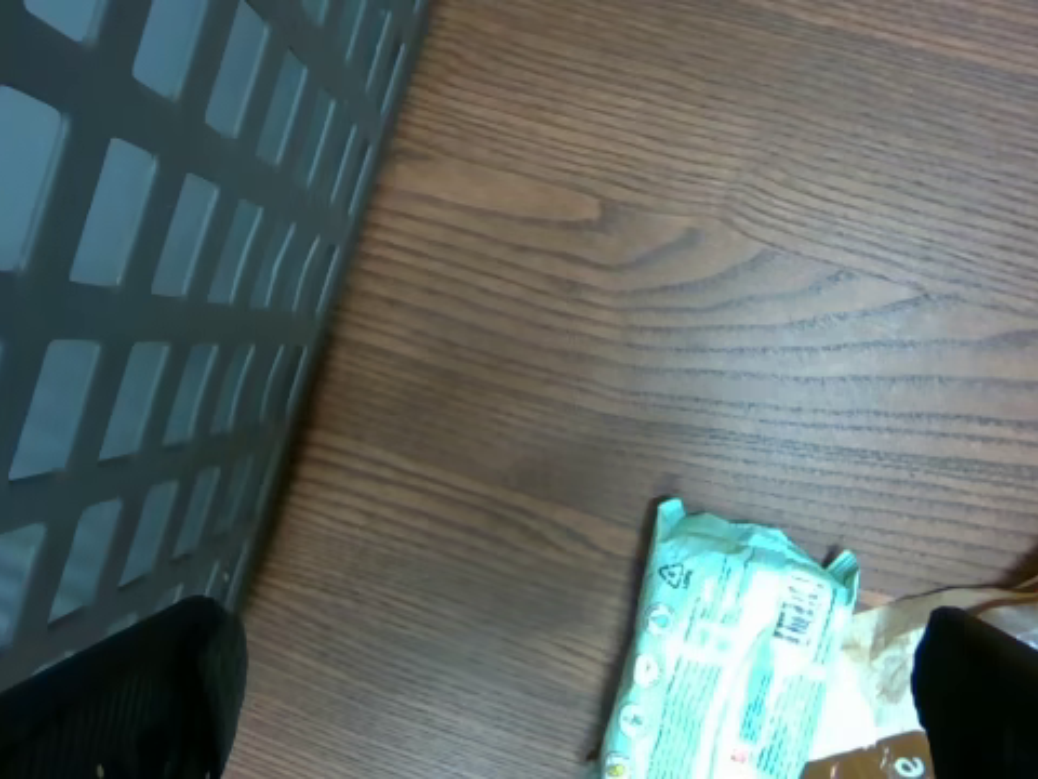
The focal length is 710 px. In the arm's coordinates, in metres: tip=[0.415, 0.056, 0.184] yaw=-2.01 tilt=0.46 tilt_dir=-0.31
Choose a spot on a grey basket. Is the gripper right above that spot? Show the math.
Grey basket: pixel (126, 141)
Going straight down, the gripper lands at: (596, 475)
Gap right in the picture ≈ -0.078 m
Gap up in the picture ≈ 0.076 m
Picture right, in the arm's axes = (cos(yaw), sin(yaw)) = (cos(-2.01), sin(-2.01)) = (-0.425, -0.905)
Picture up, in the arm's axes = (-sin(yaw), cos(yaw)) = (0.905, -0.425)
Move = gap right × picture right + gap up × picture up = -0.078 × (-0.425, -0.905) + 0.076 × (0.905, -0.425) = (0.102, 0.038) m
Target = tip + move = (0.415, 0.056) + (0.102, 0.038) = (0.517, 0.094) m
Distance to move = √(0.102² + 0.038²) = 0.109 m
Lined up (within 0.02 m)? 0.109 ≥ 0.02, so no
